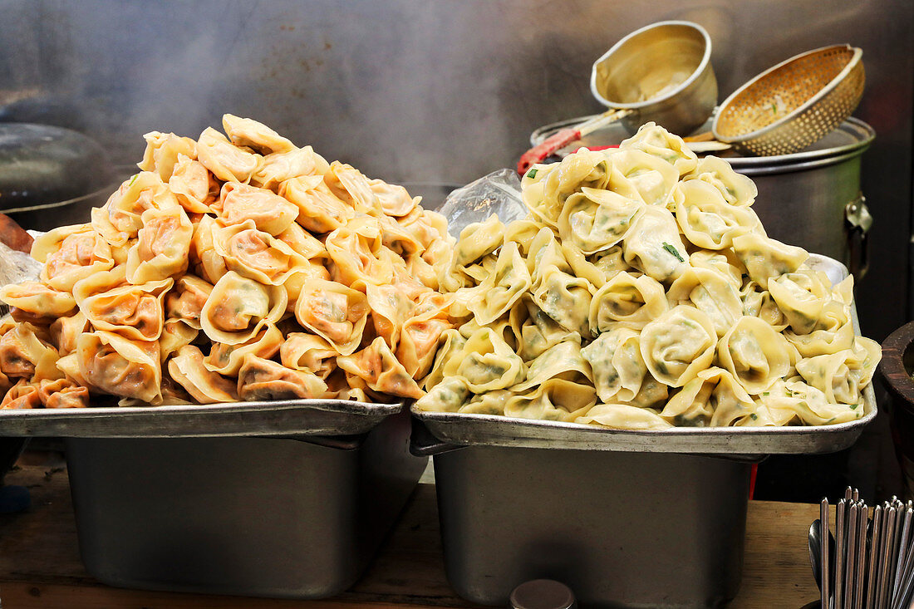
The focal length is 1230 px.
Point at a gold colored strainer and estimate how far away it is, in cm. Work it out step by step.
Position in the image: (793, 101)
Edge pixels: (719, 139), (862, 65)
Span in pixels = √((862 - 719)² + (139 - 65)²) = 161 px
True span ≈ 22.2 cm
Distance = focal length × true span / span in pixels = 1230 × 22.2 / 161 = 169.6 cm
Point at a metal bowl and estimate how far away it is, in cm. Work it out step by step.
Position in the image: (659, 77)
Edge pixels: (591, 81), (713, 74)
Span in pixels = √((713 - 591)² + (81 - 74)²) = 122 px
True span ≈ 17.4 cm
Distance = focal length × true span / span in pixels = 1230 × 17.4 / 122 = 175.4 cm
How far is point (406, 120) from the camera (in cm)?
191.0
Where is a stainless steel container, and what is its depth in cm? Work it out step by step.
Position in the image: (238, 508)
Edge pixels: (76, 519), (409, 494)
Span in pixels = √((409 - 76)² + (519 - 494)²) = 334 px
True span ≈ 30.9 cm
Distance = focal length × true span / span in pixels = 1230 × 30.9 / 334 = 113.8 cm
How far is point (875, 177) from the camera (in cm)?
183.3
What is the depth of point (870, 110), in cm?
181.7
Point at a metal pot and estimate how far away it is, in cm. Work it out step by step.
Position in the image: (793, 189)
Edge pixels: (536, 130), (867, 210)
Span in pixels = √((867 - 536)² + (210 - 130)²) = 341 px
True span ≈ 44.2 cm
Distance = focal length × true span / span in pixels = 1230 × 44.2 / 341 = 159.4 cm
